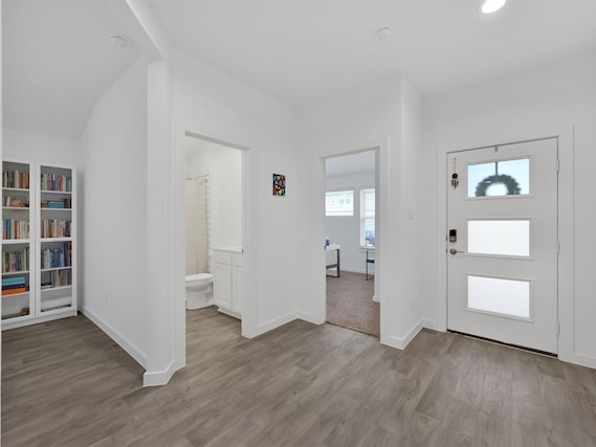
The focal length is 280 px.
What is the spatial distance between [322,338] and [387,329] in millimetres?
672

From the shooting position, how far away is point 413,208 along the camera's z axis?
115 inches

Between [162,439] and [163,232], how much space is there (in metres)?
1.29

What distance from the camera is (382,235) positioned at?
9.26 ft

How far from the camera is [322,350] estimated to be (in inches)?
104

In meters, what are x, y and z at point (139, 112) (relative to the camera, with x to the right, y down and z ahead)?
(-1.37, -0.96, 2.40)

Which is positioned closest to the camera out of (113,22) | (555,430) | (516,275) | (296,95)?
(555,430)

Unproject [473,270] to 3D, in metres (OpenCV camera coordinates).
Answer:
(1.86, 0.50, 2.90)

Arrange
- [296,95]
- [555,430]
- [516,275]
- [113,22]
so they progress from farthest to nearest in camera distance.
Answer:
[296,95] > [516,275] > [113,22] > [555,430]

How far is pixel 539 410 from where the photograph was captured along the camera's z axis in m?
1.80

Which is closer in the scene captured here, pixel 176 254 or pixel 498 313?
pixel 176 254

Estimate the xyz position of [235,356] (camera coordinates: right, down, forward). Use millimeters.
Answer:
(-571, 1212, 2523)

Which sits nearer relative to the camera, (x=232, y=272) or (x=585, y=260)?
(x=585, y=260)

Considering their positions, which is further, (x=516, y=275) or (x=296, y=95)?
(x=296, y=95)

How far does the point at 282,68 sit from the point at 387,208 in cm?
170

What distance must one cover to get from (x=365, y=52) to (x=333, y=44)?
30cm

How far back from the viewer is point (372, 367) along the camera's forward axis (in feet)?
7.66

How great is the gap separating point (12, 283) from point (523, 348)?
554 centimetres

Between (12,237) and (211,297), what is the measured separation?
2.39 m

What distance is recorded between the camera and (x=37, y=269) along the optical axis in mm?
3376

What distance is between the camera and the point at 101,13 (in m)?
2.08

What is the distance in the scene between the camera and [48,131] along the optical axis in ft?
11.7

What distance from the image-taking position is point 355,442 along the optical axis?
1.55 metres
